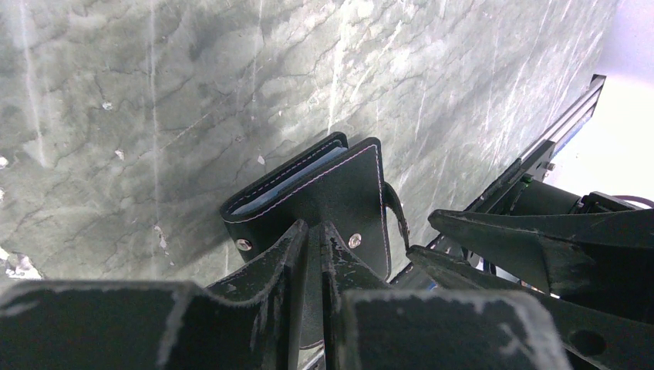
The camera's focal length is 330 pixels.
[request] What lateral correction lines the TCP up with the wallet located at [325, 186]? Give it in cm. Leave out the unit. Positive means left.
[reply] -0.6
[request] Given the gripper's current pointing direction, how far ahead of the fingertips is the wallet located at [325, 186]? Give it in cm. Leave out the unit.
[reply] 1.4
